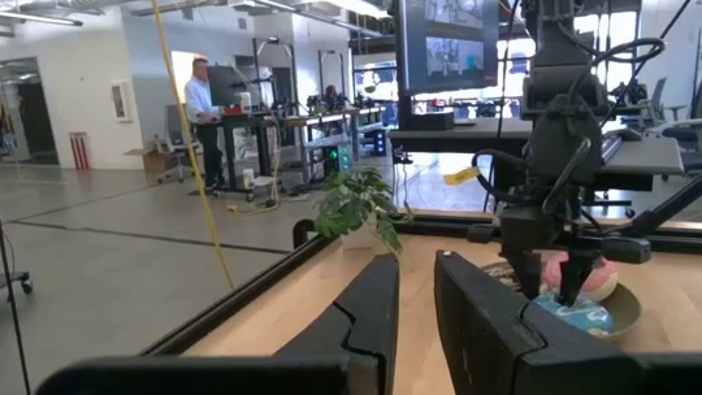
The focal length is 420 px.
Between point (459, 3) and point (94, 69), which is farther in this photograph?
point (94, 69)

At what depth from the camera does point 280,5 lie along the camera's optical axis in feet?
16.98

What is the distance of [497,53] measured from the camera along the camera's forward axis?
1.65 metres

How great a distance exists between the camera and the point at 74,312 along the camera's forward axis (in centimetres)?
231.3

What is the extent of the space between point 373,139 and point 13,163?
497.5 cm

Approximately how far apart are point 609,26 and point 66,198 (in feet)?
21.00

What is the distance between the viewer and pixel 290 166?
484.3 centimetres

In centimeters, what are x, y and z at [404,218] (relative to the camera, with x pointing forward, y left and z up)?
(79.9, -10.4, -4.0)

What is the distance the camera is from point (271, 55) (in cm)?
522.9

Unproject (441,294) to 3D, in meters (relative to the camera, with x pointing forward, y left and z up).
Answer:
(0.094, -0.020, -0.022)

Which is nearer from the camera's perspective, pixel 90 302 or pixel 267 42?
pixel 90 302

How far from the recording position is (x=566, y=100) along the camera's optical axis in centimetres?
37.9

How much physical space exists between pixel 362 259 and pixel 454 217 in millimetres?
236

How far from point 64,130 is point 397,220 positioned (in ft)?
21.01

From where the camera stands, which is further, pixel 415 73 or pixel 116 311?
pixel 116 311

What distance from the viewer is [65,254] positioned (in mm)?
3190

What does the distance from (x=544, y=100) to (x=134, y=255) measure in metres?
3.20

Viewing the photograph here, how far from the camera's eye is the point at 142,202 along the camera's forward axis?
458.4 centimetres

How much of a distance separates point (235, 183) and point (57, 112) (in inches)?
116.58

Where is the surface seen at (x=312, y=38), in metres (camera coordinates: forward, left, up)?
(5.367, 0.484, 2.041)

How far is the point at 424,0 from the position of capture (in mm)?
1196

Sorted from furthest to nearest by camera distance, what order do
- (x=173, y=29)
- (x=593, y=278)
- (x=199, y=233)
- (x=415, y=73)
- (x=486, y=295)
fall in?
(x=173, y=29) > (x=199, y=233) > (x=415, y=73) > (x=593, y=278) > (x=486, y=295)

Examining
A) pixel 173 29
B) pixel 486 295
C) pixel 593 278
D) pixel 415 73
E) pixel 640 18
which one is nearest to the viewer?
pixel 486 295
